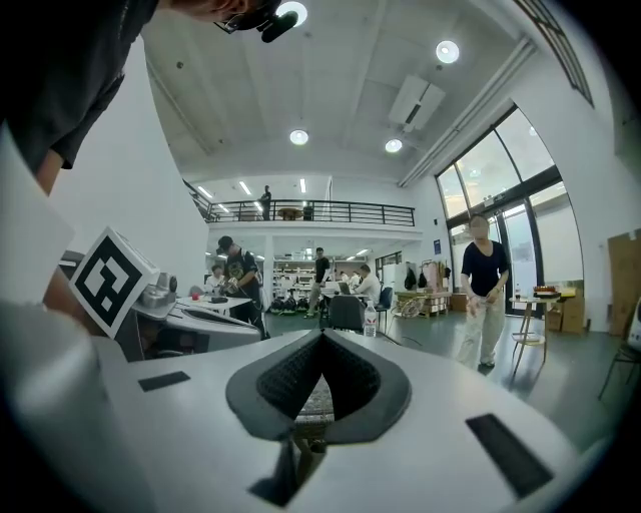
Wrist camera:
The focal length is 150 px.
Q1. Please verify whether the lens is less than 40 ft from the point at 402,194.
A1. Yes.

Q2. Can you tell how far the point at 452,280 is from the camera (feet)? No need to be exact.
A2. The point at 452,280 has a depth from the camera of 11 ft.

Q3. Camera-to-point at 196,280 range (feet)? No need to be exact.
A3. The camera is separated from the point at 196,280 by 8 ft.

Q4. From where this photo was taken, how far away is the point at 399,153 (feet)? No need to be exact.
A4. The estimated depth of the point at 399,153 from the camera is 15 ft.

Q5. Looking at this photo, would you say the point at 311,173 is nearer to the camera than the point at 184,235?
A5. No.

